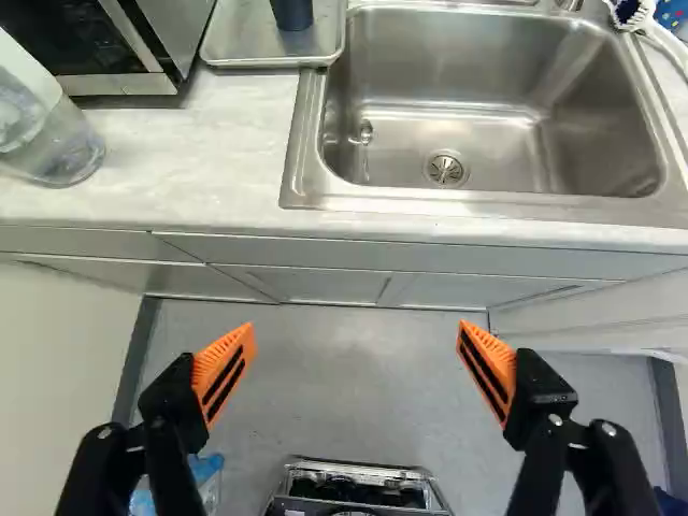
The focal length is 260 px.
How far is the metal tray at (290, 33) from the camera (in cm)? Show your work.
Actual size ≈ 23.6 cm
Endpoints: (206, 33), (344, 33)
Size in the image = 344 - 206 = 138 px
Depth = focal length × actual size / size in the image = 260 × 23.6 / 138 = 44.5 cm
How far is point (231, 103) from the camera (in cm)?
41.5
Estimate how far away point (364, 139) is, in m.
0.638
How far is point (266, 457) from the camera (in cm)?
100.4
